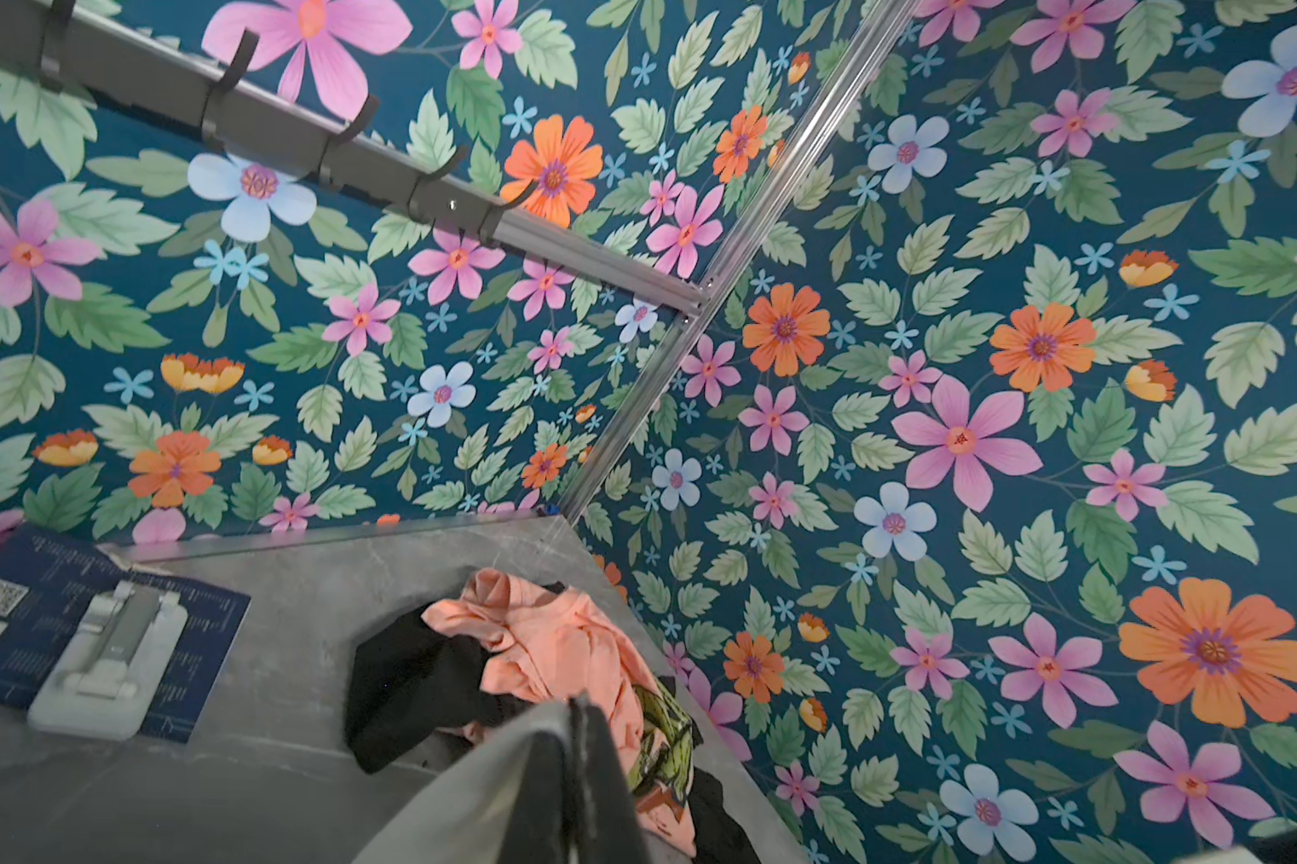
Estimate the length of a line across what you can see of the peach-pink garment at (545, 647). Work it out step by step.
Physical span ~ 21.9 cm
Endpoints: (459, 598), (639, 702)
Span in pixels = sqrt((639 - 459)**2 + (702 - 598)**2) = 208 px
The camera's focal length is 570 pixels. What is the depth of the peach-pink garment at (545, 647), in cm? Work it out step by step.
Distance from the camera = focal length * physical span / span in pixels = 570 * 21.9 / 208 = 60.0 cm
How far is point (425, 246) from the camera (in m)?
0.55
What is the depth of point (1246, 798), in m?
0.50
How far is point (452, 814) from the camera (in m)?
0.09
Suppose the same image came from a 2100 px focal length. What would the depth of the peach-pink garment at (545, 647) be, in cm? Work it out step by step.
Distance from the camera = focal length * physical span / span in pixels = 2100 * 21.9 / 208 = 221.1 cm
